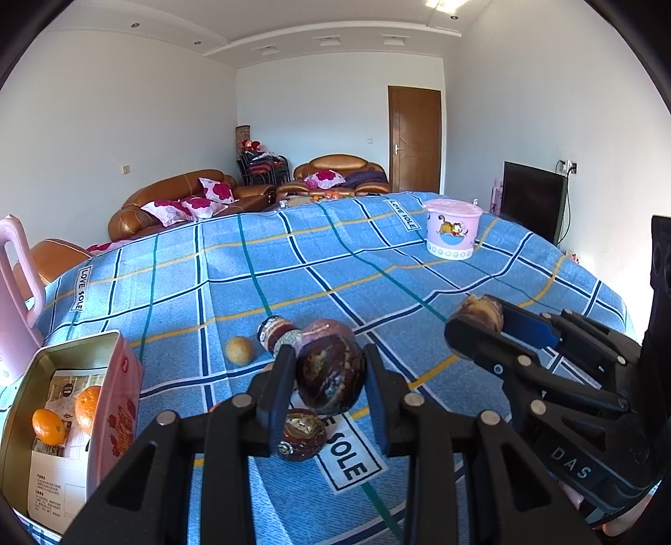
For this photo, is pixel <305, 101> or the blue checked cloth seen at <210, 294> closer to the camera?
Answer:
The blue checked cloth seen at <210, 294>
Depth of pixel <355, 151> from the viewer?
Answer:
Around 12.3 feet
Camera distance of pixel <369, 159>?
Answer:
Around 12.4 feet
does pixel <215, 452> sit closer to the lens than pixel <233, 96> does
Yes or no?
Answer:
Yes
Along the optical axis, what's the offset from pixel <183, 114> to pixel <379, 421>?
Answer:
Around -7.6 feet
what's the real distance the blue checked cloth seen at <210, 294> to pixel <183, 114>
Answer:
Around 11.7 feet
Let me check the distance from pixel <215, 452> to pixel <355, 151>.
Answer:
Around 14.3 feet
